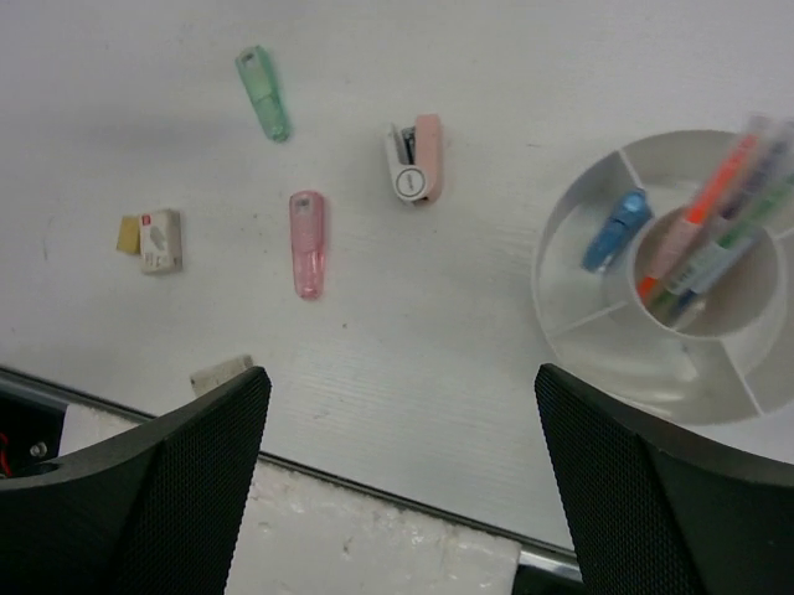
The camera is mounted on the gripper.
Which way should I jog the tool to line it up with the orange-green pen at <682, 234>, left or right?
right
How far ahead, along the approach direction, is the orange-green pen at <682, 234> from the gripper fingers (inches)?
3 in
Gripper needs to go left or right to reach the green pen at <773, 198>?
right
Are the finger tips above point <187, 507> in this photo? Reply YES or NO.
YES
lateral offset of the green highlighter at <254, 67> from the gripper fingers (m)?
0.12 m to the left
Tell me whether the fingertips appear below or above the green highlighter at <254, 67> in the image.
below
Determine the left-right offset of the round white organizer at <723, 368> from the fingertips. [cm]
16 cm to the right
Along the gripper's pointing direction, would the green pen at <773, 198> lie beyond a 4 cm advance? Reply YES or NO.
YES
